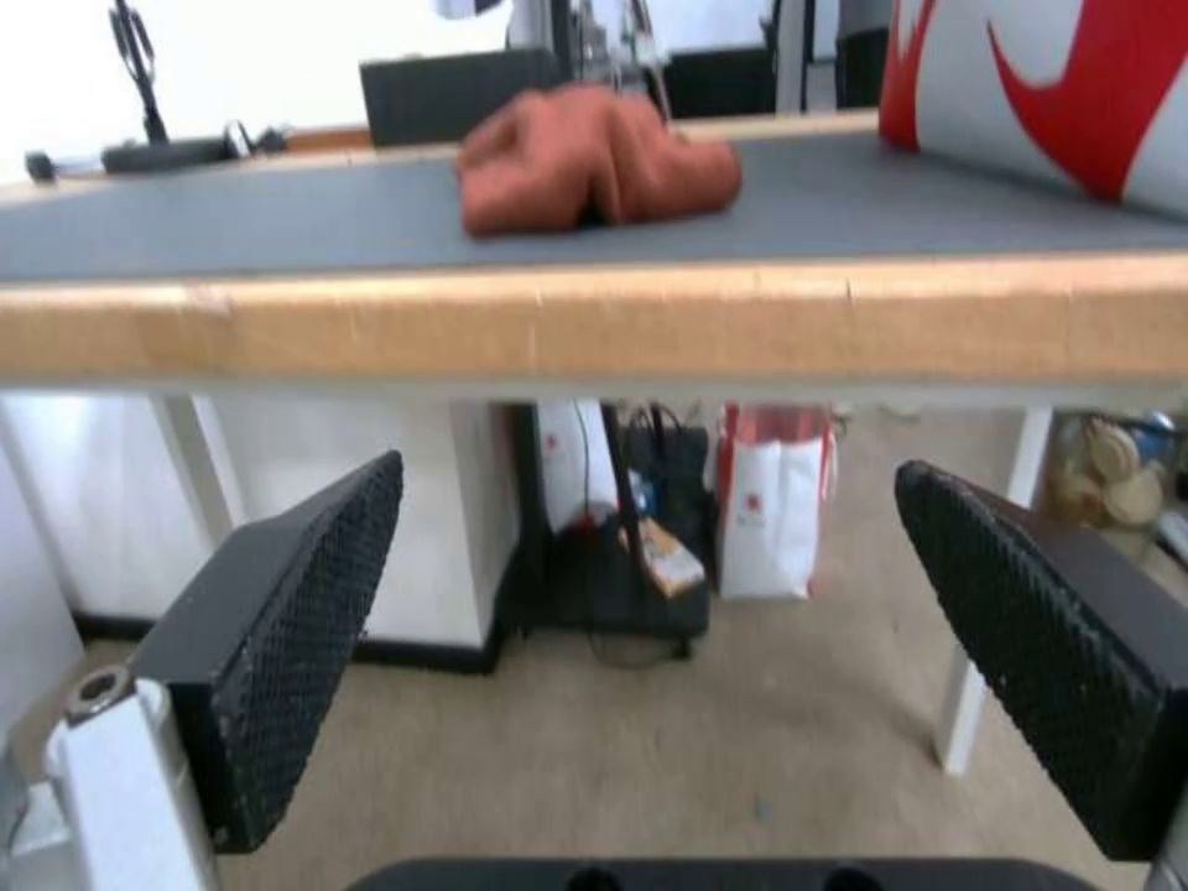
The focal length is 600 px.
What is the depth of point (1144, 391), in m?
0.18
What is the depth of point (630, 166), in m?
0.26
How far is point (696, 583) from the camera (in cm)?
118.6
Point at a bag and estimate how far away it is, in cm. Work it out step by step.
Pixel: (777, 465)
Edges: (721, 501), (822, 503)
Apparent size = √((822 - 721)² + (503 - 501)²) = 101 px
Physical size ≈ 20.1 cm
Distance = focal length · physical size / apparent size = 600 · 20.1 / 101 = 119.4 cm
